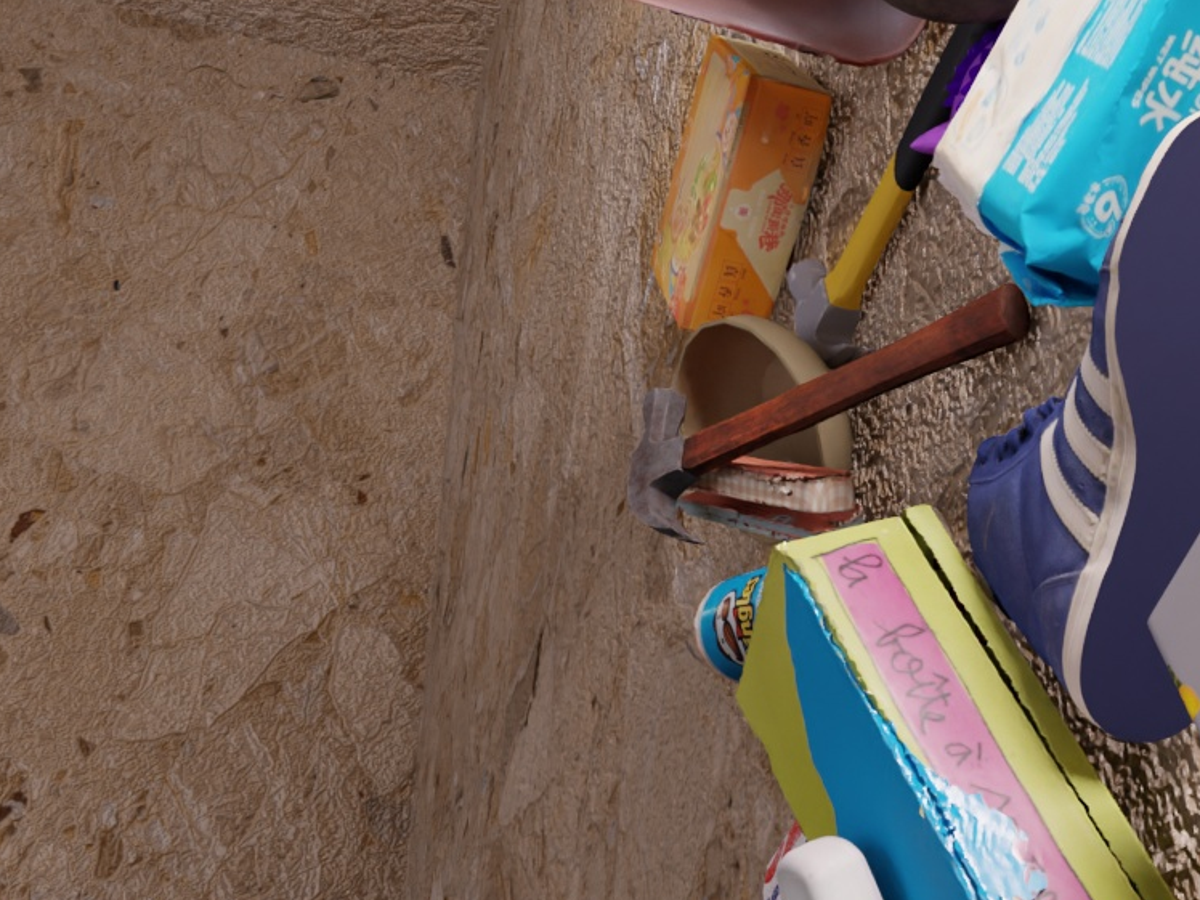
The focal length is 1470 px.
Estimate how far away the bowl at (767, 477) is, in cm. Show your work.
Edge pixels: (766, 318), (767, 537)
Actual span across the view ~ 14.2 cm
Span in pixels = sqrt((767 - 766)**2 + (537 - 318)**2) = 219 px
Depth = focal length * actual span / span in pixels = 1470 * 14.2 / 219 = 95.3 cm
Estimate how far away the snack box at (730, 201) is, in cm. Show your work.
Edge pixels: (763, 48), (694, 330)
Actual span across the view ~ 21.9 cm
Span in pixels = sqrt((763 - 694)**2 + (330 - 48)**2) = 290 px
Depth = focal length * actual span / span in pixels = 1470 * 21.9 / 290 = 111.0 cm
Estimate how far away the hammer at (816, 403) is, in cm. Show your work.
Edge pixels: (637, 517), (1009, 284)
Actual span across the view ~ 24.8 cm
Span in pixels = sqrt((1009 - 637)**2 + (517 - 284)**2) = 439 px
Depth = focal length * actual span / span in pixels = 1470 * 24.8 / 439 = 83.0 cm
